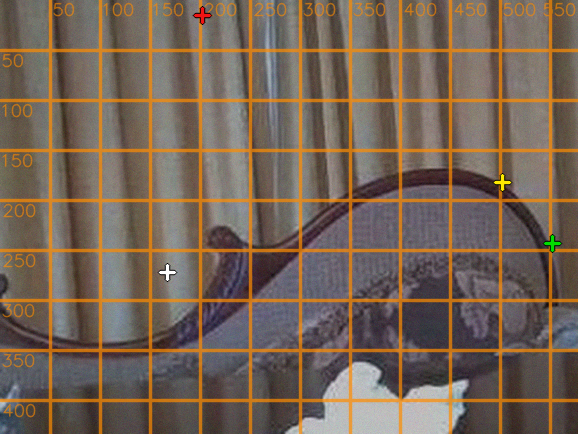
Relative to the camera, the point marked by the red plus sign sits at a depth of 2.52 m.
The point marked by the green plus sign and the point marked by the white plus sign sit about 1.21 m from each other.
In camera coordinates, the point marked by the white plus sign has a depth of 2.51 m.
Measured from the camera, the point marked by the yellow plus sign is 2.53 m away.
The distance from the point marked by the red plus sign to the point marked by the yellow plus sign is 1.06 m.
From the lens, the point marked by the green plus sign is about 2.50 m away.
